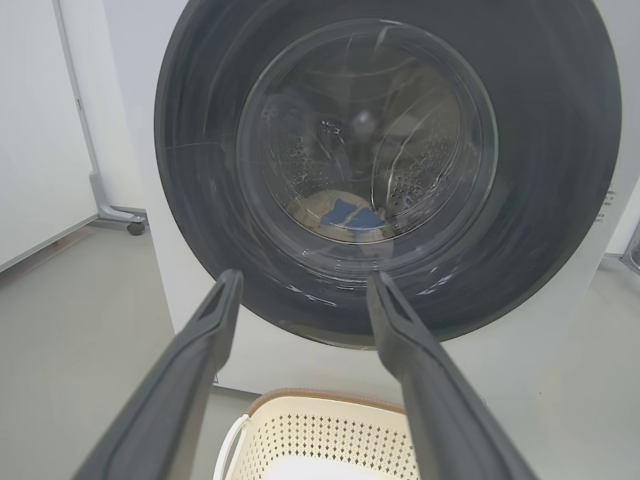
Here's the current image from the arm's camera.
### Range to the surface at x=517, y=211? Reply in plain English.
Maybe 34.8 cm.

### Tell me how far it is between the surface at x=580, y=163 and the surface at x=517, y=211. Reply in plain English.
Estimated: 6.9 cm.

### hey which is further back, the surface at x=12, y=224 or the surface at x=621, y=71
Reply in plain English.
The surface at x=12, y=224, I'd say.

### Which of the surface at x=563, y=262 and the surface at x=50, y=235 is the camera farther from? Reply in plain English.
Probably the surface at x=50, y=235.

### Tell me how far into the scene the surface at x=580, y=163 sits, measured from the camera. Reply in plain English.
About 30.2 cm from the camera.

